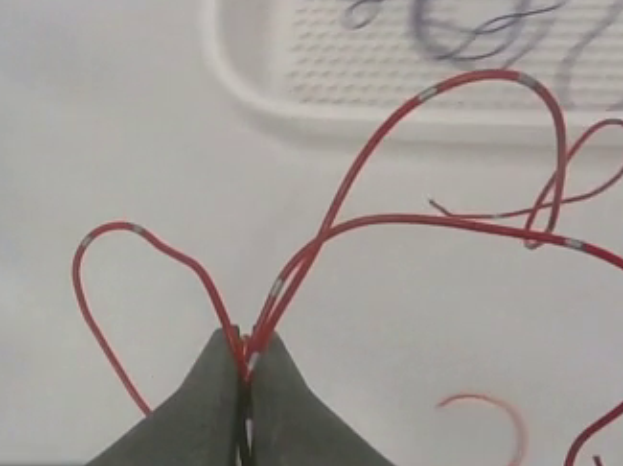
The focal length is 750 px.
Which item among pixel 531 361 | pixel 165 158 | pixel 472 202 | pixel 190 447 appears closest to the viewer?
pixel 190 447

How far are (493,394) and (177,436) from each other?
1.387 feet

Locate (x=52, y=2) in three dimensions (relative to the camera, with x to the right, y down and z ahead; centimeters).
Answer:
(-21.9, -19.6, 62.8)

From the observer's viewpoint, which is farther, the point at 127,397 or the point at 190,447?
the point at 127,397

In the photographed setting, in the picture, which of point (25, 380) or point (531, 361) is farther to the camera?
point (25, 380)

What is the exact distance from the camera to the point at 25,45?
24.33 inches

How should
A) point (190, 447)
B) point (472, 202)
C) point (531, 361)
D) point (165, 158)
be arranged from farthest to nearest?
point (165, 158) → point (472, 202) → point (531, 361) → point (190, 447)

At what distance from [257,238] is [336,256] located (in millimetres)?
58

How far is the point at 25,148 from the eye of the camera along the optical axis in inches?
23.09

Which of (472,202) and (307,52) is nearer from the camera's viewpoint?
(472,202)

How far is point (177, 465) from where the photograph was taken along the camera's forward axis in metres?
0.08

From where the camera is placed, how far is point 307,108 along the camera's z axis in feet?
1.52

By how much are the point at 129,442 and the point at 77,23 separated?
591 mm

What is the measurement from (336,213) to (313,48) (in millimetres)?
130

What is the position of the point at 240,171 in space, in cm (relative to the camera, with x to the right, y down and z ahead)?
(-5.2, -4.6, 55.4)

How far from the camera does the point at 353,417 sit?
19.20 inches

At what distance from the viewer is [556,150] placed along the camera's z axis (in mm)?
514

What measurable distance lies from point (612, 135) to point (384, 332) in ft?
0.62

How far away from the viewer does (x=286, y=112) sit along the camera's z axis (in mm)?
464

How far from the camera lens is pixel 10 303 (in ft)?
1.79

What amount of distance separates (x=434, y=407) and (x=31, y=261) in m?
0.31

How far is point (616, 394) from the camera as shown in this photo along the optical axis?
0.47 metres

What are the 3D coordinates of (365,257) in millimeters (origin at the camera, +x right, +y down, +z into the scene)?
(37, 16, 521)
